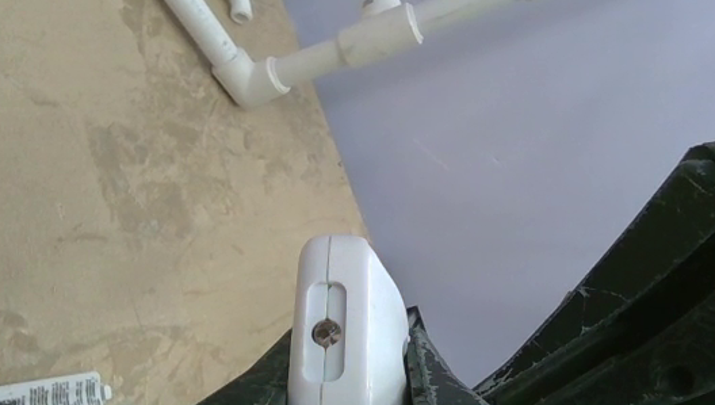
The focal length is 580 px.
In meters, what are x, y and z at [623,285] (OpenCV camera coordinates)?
(0.077, 0.024, 0.163)

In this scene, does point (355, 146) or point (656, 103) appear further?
point (355, 146)

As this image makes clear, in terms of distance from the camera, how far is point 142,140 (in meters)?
0.407

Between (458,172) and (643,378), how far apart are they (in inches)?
23.82

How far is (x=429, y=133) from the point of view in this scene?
750 millimetres

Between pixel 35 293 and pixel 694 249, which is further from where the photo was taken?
pixel 35 293

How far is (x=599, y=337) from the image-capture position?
0.539ft

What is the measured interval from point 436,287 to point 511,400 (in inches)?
24.56

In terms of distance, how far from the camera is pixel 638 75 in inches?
26.20

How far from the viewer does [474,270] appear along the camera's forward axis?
0.765 m

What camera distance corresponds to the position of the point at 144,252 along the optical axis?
0.373 meters

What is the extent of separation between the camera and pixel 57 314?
0.303 metres

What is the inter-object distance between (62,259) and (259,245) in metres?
0.193

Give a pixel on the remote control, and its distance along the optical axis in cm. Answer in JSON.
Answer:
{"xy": [344, 321], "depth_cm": 10.1}

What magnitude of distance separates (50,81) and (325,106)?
0.453 metres

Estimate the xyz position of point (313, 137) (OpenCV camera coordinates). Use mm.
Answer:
(-49, -73, 674)

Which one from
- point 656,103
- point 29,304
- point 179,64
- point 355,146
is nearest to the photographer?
point 29,304

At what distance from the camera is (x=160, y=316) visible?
367 mm
